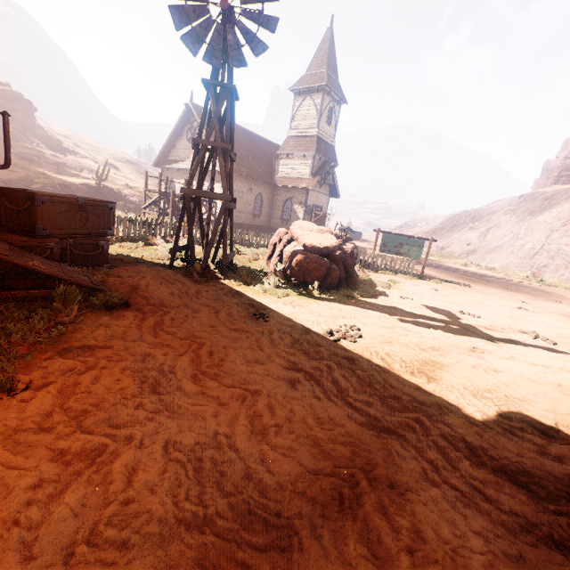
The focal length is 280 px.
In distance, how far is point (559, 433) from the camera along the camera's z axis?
363 centimetres

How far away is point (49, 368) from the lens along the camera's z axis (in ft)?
10.6

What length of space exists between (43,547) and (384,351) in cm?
482

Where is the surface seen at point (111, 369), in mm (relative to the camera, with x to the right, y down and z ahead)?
(-2064, 1003, 3396)

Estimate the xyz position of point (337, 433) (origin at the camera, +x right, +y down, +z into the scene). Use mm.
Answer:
(548, 1535, 2949)

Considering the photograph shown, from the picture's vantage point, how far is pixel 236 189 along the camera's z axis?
80.1 feet

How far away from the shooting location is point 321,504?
86.6 inches

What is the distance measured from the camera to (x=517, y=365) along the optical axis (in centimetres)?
564

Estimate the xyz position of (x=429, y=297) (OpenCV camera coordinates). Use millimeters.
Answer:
(5753, 478, 11328)

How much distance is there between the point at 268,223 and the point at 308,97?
38.5 ft

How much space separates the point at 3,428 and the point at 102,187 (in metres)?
32.7

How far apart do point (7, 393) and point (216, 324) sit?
9.40 feet

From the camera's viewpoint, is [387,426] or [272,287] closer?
[387,426]

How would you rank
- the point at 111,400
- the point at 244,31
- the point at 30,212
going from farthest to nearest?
the point at 244,31, the point at 30,212, the point at 111,400

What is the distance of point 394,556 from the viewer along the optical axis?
6.31ft

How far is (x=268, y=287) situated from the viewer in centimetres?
817

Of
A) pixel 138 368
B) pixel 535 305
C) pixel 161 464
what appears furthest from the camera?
pixel 535 305

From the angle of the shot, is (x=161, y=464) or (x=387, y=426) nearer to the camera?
(x=161, y=464)

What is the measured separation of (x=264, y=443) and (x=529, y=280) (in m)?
35.9

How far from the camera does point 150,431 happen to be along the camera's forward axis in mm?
2602

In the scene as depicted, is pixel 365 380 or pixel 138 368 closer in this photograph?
pixel 138 368

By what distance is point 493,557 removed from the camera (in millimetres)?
1984

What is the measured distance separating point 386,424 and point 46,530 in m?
3.01
